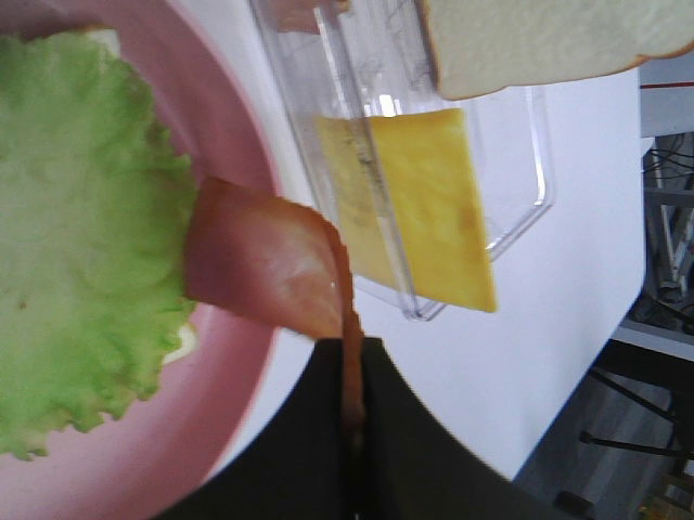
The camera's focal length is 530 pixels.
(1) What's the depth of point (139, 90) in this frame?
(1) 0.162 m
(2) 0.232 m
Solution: (1)
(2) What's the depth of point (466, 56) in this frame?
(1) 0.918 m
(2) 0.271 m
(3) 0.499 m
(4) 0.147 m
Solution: (2)
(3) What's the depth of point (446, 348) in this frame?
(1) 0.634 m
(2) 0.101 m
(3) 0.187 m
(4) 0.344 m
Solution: (4)
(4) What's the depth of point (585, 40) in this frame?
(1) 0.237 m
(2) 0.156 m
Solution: (1)
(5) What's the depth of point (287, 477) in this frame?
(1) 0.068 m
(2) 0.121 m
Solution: (1)
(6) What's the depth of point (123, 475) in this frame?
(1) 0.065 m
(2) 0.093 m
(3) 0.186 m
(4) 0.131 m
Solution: (3)
